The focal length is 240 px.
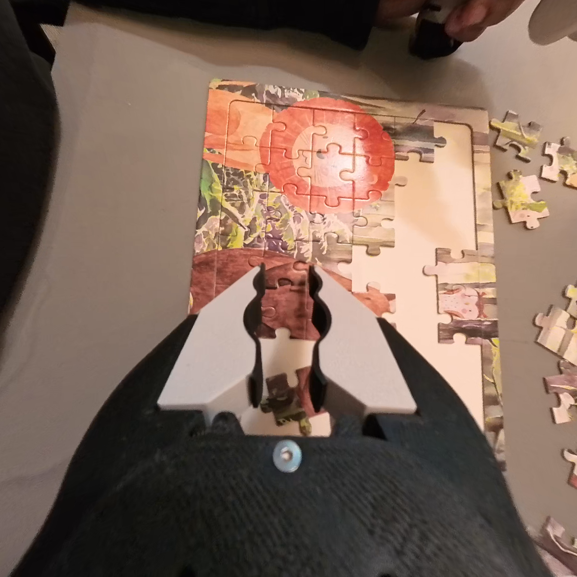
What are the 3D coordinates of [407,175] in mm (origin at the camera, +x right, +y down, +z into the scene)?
(90, -86, 184)

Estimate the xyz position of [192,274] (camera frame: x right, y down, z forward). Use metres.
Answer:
(-0.065, -0.010, 0.164)

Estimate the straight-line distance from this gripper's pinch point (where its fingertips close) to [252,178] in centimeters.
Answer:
7.4

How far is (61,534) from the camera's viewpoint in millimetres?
43

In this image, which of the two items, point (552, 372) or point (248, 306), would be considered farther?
point (552, 372)

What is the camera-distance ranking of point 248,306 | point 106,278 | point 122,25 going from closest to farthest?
point 248,306 → point 106,278 → point 122,25

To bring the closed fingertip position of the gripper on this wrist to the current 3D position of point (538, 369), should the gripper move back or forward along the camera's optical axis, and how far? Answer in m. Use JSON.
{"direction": "forward", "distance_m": 0.020}

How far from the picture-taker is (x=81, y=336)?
0.15 metres

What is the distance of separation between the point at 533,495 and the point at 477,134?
261 mm

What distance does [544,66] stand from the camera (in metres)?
0.20

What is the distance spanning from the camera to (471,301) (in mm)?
175

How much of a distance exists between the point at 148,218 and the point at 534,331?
0.938ft

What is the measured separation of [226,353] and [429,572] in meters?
0.06

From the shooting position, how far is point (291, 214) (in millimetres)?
174

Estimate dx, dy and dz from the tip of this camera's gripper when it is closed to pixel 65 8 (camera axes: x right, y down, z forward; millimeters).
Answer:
(-172, -201, 33)

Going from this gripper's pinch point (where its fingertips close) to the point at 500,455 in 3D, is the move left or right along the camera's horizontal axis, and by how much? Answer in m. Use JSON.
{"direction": "right", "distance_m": 0.142}

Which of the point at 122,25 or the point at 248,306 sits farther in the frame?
the point at 122,25

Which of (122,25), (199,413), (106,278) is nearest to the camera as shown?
(199,413)

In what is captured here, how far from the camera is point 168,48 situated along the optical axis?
0.599ft

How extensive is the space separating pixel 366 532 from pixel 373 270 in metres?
0.15

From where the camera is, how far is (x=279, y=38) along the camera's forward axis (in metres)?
0.19

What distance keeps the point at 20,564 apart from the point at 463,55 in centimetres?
34.1

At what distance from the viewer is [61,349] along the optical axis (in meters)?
0.15

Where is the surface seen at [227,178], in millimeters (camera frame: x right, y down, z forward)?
(-44, -79, 174)

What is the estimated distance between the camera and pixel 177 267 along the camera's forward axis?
16.5 cm

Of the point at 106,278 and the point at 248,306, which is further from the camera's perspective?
the point at 106,278

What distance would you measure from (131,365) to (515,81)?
364mm
